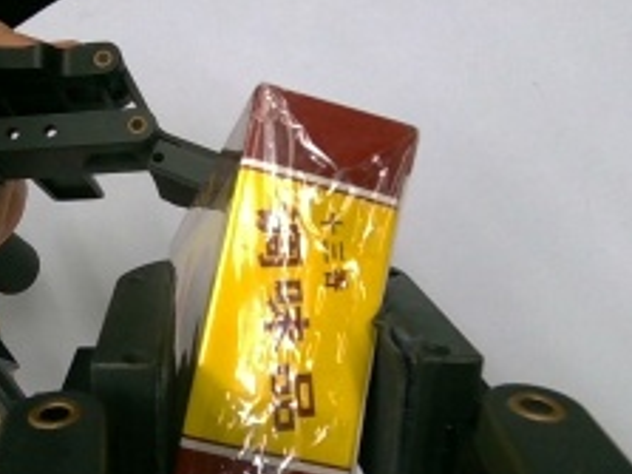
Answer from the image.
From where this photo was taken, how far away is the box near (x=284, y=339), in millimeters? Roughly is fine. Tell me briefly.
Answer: Looking through the camera, the box near (x=284, y=339) is about 83 mm away.
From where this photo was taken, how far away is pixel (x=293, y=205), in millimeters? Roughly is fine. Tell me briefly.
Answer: Looking through the camera, pixel (x=293, y=205) is about 87 mm away.
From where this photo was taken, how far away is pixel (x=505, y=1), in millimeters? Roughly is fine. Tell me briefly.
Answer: Looking through the camera, pixel (x=505, y=1) is about 340 mm away.
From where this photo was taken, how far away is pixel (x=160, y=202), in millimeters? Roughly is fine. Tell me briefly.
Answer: Looking through the camera, pixel (x=160, y=202) is about 315 mm away.
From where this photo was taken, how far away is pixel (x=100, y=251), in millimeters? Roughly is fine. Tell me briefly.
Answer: Looking through the camera, pixel (x=100, y=251) is about 308 mm away.
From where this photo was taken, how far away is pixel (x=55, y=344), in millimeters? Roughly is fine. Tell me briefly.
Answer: Looking through the camera, pixel (x=55, y=344) is about 286 mm away.
